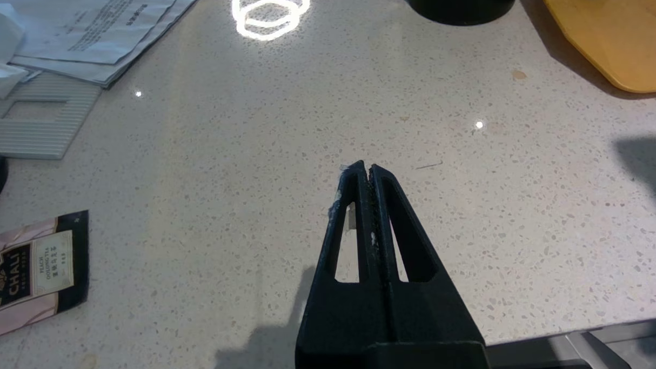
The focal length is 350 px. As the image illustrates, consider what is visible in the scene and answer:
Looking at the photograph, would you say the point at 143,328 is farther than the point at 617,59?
No

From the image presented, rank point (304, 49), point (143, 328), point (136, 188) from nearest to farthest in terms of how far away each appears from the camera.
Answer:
point (143, 328)
point (136, 188)
point (304, 49)

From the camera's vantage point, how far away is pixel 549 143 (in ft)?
1.03

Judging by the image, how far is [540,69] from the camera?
36.2cm

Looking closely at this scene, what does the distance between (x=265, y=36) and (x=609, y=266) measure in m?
0.41

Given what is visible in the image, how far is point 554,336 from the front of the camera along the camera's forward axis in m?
0.24

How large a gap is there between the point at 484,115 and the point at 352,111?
13.0 centimetres

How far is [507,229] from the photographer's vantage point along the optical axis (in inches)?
10.86

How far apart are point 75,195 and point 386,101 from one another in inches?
12.33

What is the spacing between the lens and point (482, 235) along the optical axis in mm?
275

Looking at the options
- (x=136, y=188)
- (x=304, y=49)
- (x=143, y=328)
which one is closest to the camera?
(x=143, y=328)

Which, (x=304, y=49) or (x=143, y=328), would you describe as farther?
(x=304, y=49)

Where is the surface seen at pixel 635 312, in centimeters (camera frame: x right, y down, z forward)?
(21.8, 9.1, 23.7)

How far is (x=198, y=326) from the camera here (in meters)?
0.26

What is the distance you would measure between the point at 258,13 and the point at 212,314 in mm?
371

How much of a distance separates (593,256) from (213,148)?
0.34 m

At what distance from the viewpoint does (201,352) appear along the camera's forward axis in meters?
0.25

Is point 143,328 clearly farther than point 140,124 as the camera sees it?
No

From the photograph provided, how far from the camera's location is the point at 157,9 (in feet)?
1.51

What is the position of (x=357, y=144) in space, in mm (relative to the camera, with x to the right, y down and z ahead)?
(28, -38, 331)

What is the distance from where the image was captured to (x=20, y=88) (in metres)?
0.40

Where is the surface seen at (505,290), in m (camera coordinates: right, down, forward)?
(0.131, 0.079, 0.252)

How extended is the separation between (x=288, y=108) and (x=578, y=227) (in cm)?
28.1
